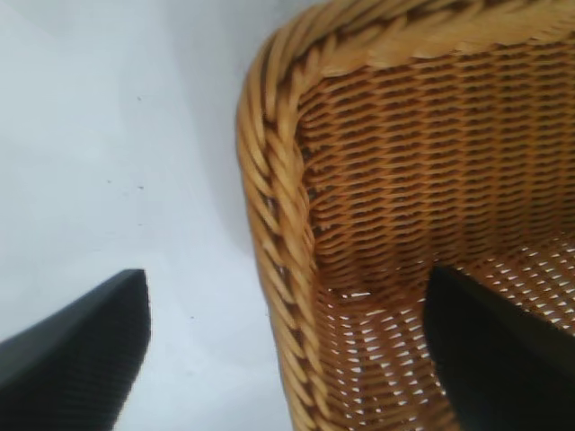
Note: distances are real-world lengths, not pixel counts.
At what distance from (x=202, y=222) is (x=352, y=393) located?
0.11 meters

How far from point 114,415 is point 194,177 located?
13.7 centimetres

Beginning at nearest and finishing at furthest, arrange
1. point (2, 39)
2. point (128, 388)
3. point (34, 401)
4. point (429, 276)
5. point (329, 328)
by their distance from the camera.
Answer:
1. point (34, 401)
2. point (128, 388)
3. point (2, 39)
4. point (329, 328)
5. point (429, 276)

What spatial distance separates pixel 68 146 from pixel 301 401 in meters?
0.14

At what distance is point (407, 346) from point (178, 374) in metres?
0.13

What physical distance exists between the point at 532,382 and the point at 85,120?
19.3cm

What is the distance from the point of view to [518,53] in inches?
8.77

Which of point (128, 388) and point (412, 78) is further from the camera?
point (412, 78)

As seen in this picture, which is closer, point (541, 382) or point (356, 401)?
point (541, 382)

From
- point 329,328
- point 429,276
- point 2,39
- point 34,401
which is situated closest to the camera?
point 34,401

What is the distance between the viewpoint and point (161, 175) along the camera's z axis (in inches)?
8.73

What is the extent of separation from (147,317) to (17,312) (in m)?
0.14

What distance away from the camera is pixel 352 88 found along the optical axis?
0.20 metres

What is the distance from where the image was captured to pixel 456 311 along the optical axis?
106 millimetres

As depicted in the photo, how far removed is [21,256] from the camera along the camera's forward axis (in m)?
0.22

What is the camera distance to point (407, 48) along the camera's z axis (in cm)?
19.9

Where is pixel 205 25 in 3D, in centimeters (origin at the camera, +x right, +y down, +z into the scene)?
(-3.8, -7.8, 20.4)

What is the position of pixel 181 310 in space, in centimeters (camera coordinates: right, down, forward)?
(-6.0, 5.7, 25.0)

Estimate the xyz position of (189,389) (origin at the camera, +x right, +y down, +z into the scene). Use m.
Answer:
(-0.060, 0.108, 0.270)

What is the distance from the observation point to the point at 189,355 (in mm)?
262

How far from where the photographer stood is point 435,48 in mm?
204

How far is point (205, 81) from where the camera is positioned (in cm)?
21.2

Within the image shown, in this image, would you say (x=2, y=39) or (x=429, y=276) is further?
(x=429, y=276)
